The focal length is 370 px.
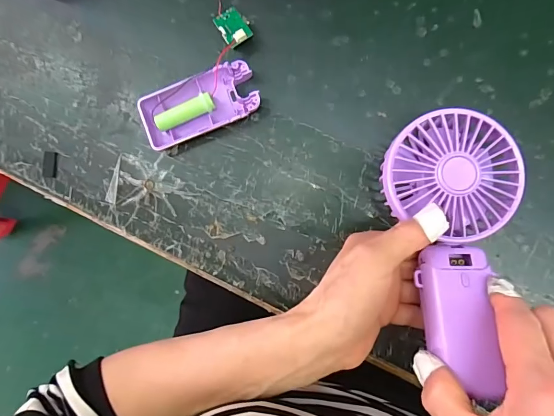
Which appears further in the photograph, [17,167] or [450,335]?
[17,167]

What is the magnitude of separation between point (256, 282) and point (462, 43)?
24.2 centimetres

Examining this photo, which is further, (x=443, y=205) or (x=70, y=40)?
(x=70, y=40)

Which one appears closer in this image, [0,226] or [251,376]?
[251,376]

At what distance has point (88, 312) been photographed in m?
1.098

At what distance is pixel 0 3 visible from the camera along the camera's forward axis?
33.3 centimetres

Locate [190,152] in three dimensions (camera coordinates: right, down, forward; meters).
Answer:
(-0.071, -0.046, 0.308)

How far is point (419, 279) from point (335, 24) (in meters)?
0.203

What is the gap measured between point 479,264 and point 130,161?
0.274 metres

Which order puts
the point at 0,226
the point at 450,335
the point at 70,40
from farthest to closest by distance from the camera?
the point at 0,226 > the point at 70,40 > the point at 450,335

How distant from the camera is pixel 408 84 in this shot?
288 millimetres

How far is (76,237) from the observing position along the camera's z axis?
1109mm

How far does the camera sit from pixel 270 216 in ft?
0.975

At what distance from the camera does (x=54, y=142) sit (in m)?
0.322

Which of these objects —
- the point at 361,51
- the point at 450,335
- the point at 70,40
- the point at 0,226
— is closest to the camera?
the point at 450,335

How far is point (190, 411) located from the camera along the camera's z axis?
0.246 meters

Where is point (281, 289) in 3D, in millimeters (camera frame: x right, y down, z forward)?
(3, 65, 297)

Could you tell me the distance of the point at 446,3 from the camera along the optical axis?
286mm

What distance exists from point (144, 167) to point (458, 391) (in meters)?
0.270

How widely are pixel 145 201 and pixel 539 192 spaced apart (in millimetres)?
305

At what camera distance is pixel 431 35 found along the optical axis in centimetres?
28.7

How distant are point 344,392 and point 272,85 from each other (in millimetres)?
255

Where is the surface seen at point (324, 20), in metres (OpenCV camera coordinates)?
(0.037, -0.148, 0.295)
